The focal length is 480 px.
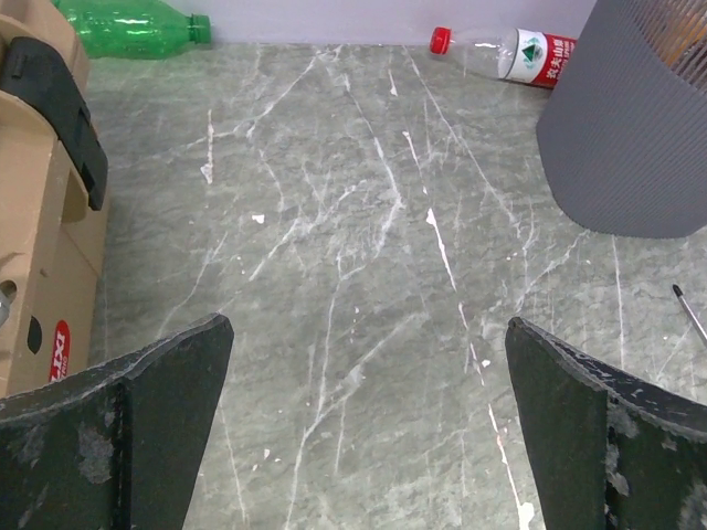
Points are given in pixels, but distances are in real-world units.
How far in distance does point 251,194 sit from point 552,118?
351 mm

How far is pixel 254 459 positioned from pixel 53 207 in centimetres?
22.7

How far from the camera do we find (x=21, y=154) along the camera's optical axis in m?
0.266

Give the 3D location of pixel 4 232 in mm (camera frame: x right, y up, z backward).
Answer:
(-170, 16, -243)

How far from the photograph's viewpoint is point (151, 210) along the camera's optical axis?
0.474 m

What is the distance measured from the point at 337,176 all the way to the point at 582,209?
273 millimetres

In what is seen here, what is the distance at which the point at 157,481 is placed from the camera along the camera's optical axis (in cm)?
10.5

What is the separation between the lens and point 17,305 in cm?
23.1

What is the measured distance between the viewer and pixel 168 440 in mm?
110

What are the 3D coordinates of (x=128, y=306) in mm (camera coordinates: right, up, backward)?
(-193, -36, -423)

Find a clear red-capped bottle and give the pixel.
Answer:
[512, 49]

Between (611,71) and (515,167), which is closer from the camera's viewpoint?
(611,71)

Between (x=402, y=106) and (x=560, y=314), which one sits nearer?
(x=560, y=314)

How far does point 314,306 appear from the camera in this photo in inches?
17.43

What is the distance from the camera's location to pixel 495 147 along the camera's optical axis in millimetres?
573

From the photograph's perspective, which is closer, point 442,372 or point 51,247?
point 51,247

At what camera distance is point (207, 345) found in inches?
5.19

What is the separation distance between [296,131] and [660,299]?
44.1 centimetres
